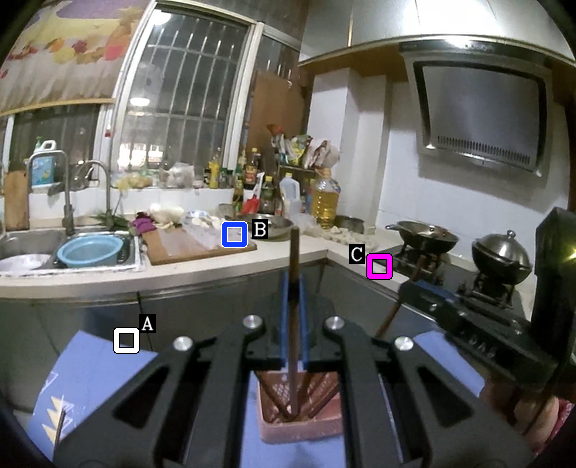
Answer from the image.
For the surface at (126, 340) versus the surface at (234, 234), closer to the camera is the surface at (126, 340).
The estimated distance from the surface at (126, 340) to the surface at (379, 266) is 94 cm.
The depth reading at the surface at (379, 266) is 83 cm.
